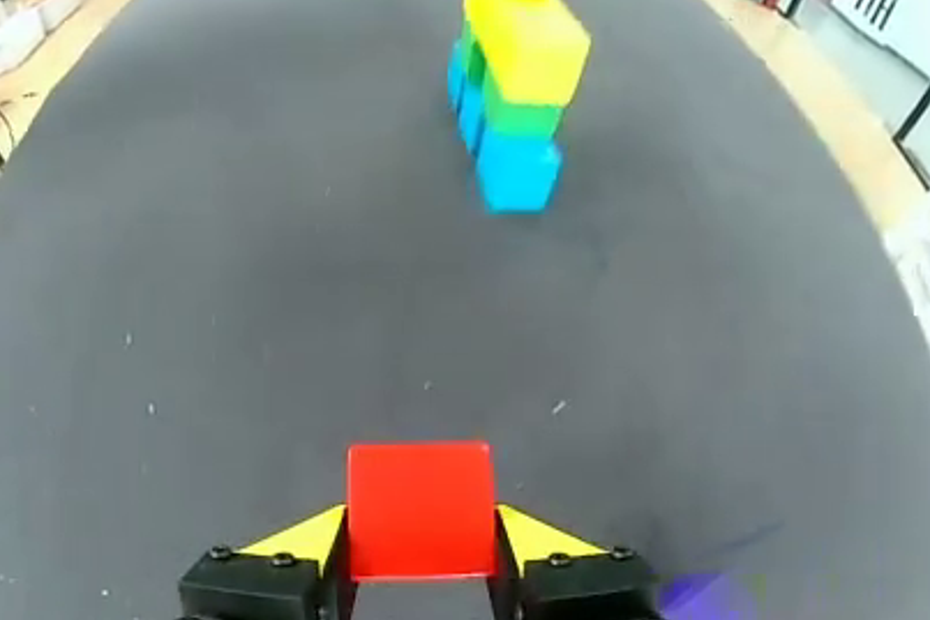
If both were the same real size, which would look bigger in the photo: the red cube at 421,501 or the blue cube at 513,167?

the red cube

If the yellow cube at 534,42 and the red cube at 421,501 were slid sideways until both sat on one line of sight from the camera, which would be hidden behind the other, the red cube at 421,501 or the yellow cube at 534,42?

the yellow cube

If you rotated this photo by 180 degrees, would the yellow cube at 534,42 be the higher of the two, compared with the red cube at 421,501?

no

